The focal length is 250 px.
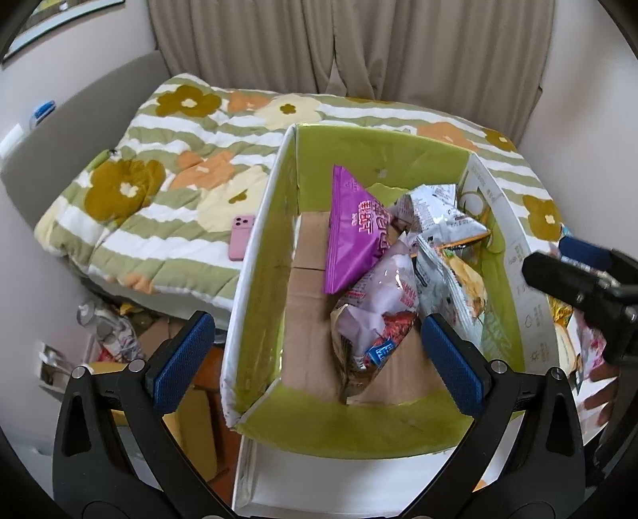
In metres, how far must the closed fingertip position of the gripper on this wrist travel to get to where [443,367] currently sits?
0.072

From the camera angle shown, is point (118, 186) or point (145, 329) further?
point (145, 329)

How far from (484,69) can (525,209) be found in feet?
2.610

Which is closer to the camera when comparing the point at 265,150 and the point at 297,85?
the point at 265,150

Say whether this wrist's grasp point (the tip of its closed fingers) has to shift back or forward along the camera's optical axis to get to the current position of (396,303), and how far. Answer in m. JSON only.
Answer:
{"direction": "forward", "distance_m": 0.048}

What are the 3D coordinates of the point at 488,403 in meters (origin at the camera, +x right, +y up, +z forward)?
(0.051, -0.046, 0.049)

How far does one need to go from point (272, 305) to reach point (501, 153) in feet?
4.036

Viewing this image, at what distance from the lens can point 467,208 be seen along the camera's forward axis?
0.289 metres

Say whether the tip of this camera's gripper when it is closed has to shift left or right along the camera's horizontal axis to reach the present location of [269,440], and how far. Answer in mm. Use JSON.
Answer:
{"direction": "left", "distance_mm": 27}

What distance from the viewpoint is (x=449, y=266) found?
193mm

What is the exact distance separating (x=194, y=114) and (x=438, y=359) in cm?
108.6

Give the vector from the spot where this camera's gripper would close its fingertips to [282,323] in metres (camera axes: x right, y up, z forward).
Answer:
(-0.038, -0.045, 0.121)

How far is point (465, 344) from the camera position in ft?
0.257

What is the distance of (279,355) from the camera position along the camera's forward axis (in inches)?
9.13

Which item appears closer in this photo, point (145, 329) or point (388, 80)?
point (145, 329)

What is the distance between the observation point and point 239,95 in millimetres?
990

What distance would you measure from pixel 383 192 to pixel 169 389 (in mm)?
330

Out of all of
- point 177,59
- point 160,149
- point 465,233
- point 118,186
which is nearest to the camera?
point 465,233

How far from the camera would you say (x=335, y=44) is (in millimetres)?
831

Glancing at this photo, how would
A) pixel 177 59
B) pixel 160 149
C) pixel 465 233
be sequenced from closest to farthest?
pixel 465 233 < pixel 160 149 < pixel 177 59

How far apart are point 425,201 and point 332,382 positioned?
0.224m

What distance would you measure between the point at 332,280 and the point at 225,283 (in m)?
0.360

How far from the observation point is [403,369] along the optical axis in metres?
0.226

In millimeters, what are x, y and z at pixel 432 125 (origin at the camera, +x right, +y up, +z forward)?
(521, 557, 931)

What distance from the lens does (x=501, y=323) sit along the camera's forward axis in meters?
0.200

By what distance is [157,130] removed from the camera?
28.00 inches

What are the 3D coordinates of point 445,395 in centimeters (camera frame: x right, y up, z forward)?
(13.2, -15.2, 19.6)
